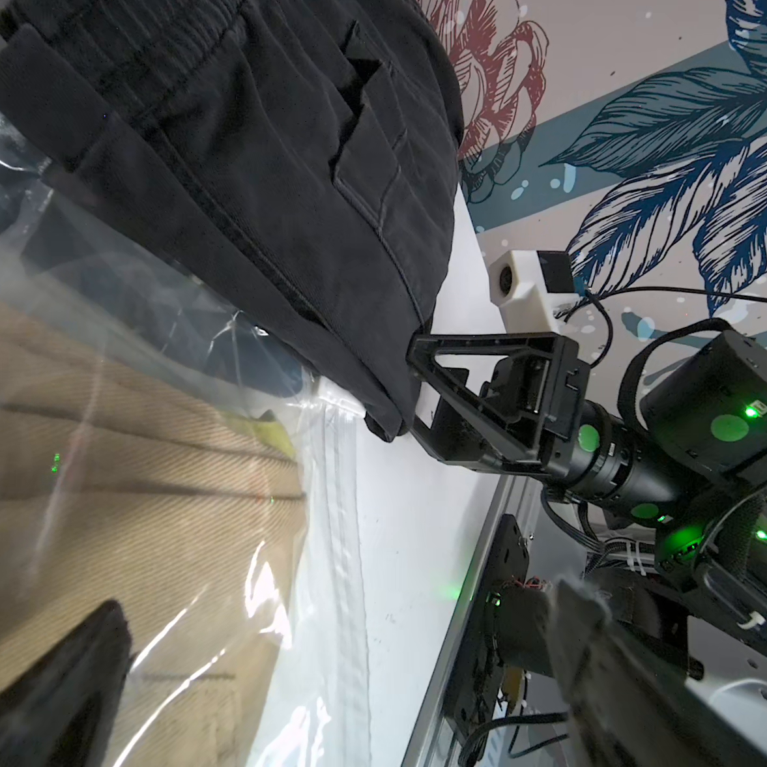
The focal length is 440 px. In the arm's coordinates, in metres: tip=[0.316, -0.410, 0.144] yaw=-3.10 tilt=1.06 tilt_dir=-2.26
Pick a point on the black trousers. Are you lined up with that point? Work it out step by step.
Black trousers: at (246, 119)
Where the gripper would land if lowered straight down: (198, 579)
Offset right in the picture ~ 0.007 m
Offset up in the picture ~ 0.155 m
Picture right, in the arm's axes = (cos(yaw), sin(yaw)) = (cos(-3.10), sin(-3.10)) = (-0.999, -0.042)
Picture up, in the arm's axes = (-sin(yaw), cos(yaw)) = (0.042, -0.999)
Move = offset right * picture right + offset up * picture up = 0.007 * (-0.999, -0.042) + 0.155 * (0.042, -0.999) = (0.000, -0.155) m
New position = tip + move = (0.316, -0.410) + (0.000, -0.155) = (0.316, -0.565) m
Distance to move = sqrt(0.000**2 + (-0.155)**2) = 0.155 m
Lined up (within 0.02 m)? 0.155 >= 0.02, so no
